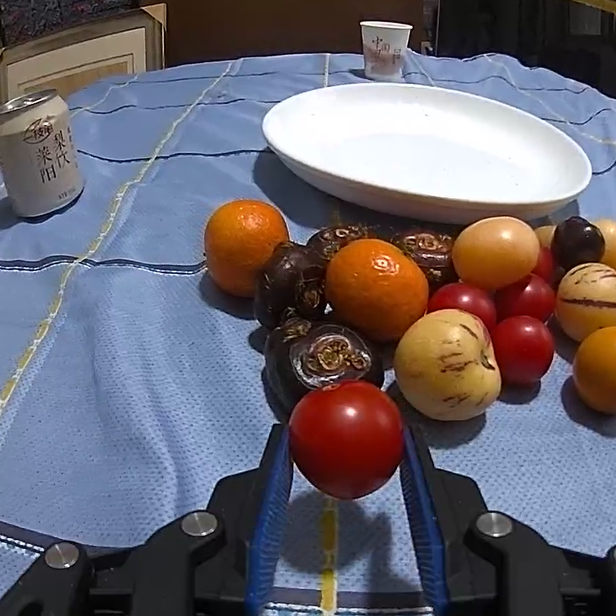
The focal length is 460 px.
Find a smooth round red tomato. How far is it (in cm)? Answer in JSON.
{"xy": [344, 428], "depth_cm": 10.7}
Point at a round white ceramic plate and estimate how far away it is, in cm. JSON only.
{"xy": [386, 147], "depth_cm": 35.9}
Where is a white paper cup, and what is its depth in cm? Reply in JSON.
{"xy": [386, 40], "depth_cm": 53.2}
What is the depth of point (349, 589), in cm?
12.2
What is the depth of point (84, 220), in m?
0.280
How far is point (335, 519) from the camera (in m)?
0.141
